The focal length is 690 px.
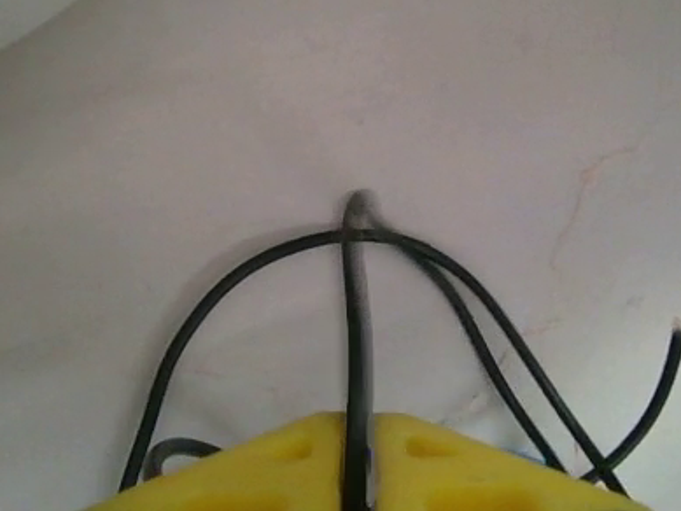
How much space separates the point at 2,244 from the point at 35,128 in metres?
0.025

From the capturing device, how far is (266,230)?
0.535 feet

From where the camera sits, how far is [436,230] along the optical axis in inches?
7.07

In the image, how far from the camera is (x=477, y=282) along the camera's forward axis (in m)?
0.183

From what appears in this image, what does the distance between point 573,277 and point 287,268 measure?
0.084m

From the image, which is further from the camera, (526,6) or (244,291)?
(526,6)

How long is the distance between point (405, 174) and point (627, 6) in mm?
96

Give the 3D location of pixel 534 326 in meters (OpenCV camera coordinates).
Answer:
(0.053, 0.019, 0.191)

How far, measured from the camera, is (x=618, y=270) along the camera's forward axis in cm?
20.2

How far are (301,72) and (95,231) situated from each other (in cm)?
6.1

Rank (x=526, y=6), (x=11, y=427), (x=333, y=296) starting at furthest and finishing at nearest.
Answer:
(x=526, y=6)
(x=333, y=296)
(x=11, y=427)

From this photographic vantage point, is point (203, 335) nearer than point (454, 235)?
Yes

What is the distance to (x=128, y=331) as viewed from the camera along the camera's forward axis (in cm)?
15.2

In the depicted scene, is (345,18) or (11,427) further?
(345,18)

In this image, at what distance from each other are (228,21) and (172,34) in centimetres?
1.4

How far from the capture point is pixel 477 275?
0.184m

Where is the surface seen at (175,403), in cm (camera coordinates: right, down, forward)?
(-3.6, 3.2, 15.5)

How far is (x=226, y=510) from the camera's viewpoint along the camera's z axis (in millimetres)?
75

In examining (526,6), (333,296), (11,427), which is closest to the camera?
(11,427)

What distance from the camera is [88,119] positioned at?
14.8cm

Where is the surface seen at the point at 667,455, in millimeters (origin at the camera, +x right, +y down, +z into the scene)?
(97, 59, 208)

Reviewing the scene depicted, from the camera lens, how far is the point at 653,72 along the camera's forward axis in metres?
0.209

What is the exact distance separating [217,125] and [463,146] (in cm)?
6.6
